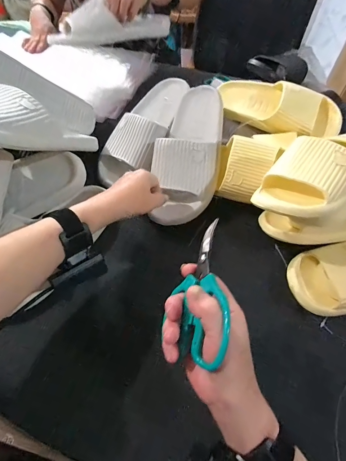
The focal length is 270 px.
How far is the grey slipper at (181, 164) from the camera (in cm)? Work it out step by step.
Edges: (192, 87), (179, 224)
True size parallel to the image plane ≈ 24.5 cm
Size in the image = √((192 - 179)² + (224 - 87)²) = 138 px
Distance from the camera = focal length × true size / size in the image = 270 × 24.5 / 138 = 47.9 cm
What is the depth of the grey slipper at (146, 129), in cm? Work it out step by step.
Edges: (161, 81), (109, 186)
True size parallel to the image plane ≈ 22.6 cm
Size in the image = √((161 - 109)² + (186 - 81)²) = 117 px
Distance from the camera = focal length × true size / size in the image = 270 × 22.6 / 117 = 52.2 cm
